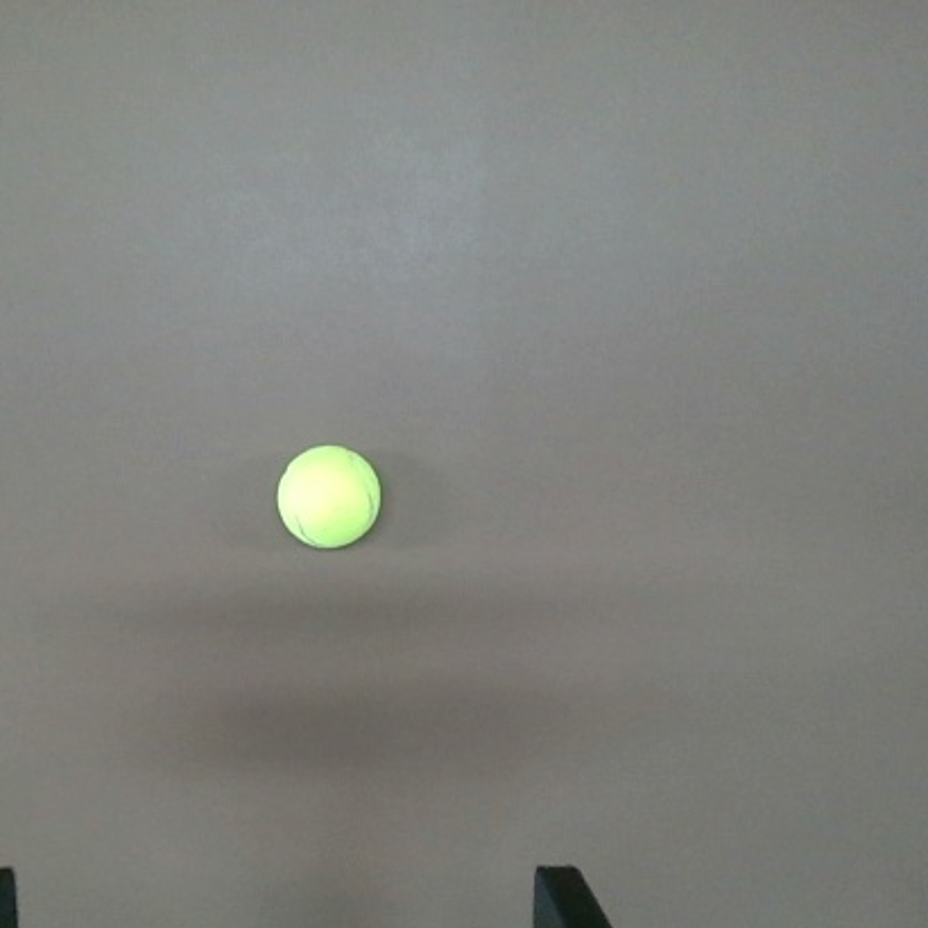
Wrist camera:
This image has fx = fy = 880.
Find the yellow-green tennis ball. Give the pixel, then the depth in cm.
column 329, row 496, 55.5 cm

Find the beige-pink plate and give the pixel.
Not found

